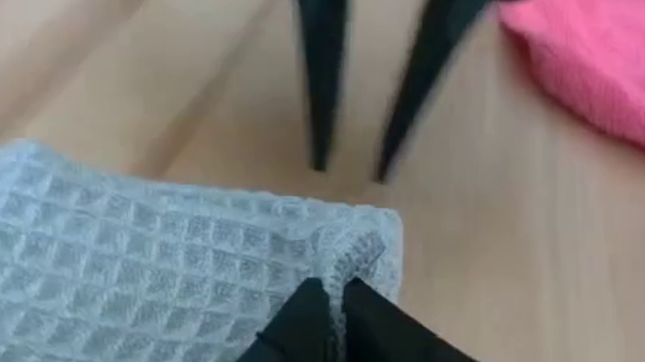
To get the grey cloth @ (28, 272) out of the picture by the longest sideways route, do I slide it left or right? Right
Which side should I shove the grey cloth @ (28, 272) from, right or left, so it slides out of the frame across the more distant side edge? Left
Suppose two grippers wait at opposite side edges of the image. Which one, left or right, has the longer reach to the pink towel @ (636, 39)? Left
